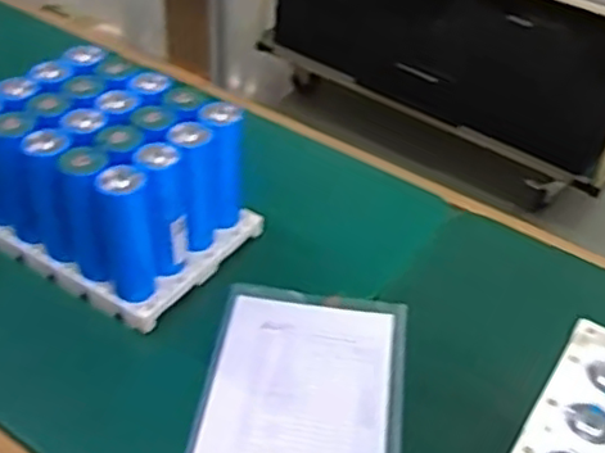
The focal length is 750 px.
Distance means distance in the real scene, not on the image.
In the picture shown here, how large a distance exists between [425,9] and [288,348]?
183.0 centimetres

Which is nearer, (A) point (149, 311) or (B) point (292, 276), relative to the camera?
(A) point (149, 311)

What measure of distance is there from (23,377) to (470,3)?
1837 millimetres

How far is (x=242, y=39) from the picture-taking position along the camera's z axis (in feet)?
8.421

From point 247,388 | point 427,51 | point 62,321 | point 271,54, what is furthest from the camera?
point 271,54

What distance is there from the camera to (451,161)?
249.0 centimetres

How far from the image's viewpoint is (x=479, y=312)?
793 mm

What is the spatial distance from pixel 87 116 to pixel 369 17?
185.4 cm

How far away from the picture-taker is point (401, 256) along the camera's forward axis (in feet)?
2.656

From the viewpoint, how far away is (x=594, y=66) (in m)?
2.084

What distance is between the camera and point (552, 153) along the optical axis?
2259 millimetres

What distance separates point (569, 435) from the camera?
440 mm

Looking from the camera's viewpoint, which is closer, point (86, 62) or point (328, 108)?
point (86, 62)

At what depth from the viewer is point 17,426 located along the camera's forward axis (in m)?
0.703

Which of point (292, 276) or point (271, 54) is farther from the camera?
point (271, 54)

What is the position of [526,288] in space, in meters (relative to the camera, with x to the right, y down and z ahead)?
(0.238, 0.066, 0.792)

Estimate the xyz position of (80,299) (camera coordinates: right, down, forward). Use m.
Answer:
(-0.209, 0.069, 0.709)

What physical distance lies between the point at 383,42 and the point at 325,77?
10.11 inches

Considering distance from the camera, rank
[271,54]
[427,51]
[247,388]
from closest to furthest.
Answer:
[247,388] < [427,51] < [271,54]

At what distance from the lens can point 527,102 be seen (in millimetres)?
2245

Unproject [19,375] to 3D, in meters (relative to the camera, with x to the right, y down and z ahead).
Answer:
(-0.268, 0.142, 0.713)

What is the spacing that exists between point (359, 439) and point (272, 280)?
210mm

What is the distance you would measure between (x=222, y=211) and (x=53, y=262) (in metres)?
0.167
